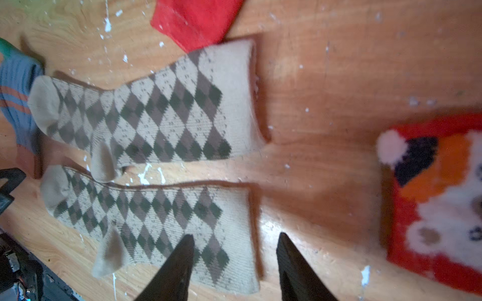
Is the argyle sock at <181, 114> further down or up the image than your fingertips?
up
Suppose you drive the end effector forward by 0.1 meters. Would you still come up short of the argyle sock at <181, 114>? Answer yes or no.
no
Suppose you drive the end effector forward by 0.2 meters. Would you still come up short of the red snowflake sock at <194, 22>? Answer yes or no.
no
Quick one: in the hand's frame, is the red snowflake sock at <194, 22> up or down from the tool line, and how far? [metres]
up 0.110
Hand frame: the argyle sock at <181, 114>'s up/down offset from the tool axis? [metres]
up 0.046
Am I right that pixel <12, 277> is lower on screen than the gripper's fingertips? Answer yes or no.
yes
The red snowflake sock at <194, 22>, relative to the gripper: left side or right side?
left
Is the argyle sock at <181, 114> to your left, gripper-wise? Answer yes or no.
yes
